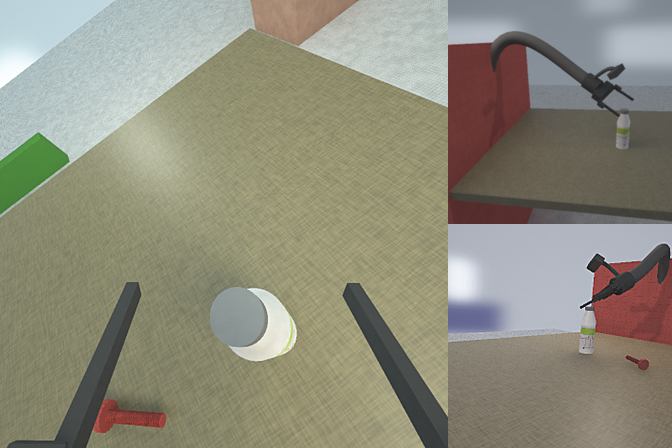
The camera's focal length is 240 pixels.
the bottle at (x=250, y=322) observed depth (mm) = 123
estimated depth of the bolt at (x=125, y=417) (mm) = 243
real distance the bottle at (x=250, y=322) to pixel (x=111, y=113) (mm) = 2235
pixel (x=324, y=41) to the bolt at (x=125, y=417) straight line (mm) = 1946
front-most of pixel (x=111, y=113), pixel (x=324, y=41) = pixel (x=324, y=41)
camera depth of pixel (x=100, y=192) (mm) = 446
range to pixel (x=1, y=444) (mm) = 291
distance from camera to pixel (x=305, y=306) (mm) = 256
